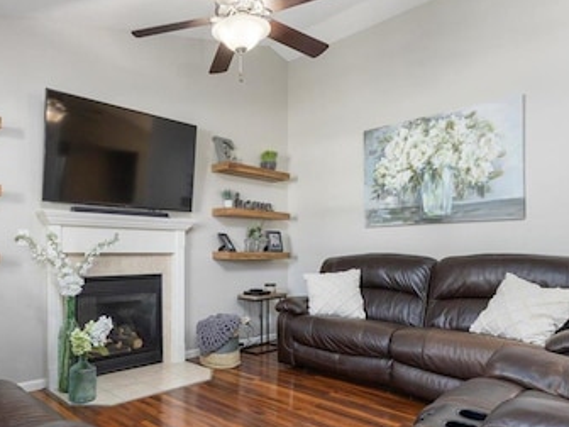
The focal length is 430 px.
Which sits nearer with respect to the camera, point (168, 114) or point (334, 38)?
point (168, 114)

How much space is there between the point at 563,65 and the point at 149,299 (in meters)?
3.64

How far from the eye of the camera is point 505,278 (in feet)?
11.0

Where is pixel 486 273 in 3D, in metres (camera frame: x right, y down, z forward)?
(1.45, 0.47, 3.49)

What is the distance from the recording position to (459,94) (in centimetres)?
404

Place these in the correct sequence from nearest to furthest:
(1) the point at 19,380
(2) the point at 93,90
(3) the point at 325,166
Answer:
1. (1) the point at 19,380
2. (2) the point at 93,90
3. (3) the point at 325,166

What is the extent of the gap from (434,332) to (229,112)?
2.83 metres

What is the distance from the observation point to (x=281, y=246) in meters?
4.84

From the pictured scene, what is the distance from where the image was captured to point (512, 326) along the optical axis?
3.06 m

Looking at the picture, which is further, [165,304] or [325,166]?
[325,166]

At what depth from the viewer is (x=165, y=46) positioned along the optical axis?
3.91 meters

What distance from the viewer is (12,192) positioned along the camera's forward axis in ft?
9.19

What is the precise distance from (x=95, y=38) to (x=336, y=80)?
8.19ft

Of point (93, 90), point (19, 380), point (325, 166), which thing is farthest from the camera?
point (325, 166)

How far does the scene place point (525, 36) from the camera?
3.79 metres

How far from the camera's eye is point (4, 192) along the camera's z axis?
9.03 ft

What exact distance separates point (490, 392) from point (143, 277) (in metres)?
2.74

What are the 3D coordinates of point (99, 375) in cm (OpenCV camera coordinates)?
(-149, 130, 312)

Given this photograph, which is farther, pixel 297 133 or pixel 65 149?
pixel 297 133

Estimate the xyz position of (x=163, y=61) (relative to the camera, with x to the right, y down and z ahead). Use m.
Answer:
(-1.14, -1.38, 3.90)

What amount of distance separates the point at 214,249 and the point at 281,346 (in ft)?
3.85

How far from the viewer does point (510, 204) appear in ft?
12.3

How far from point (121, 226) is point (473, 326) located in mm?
2745
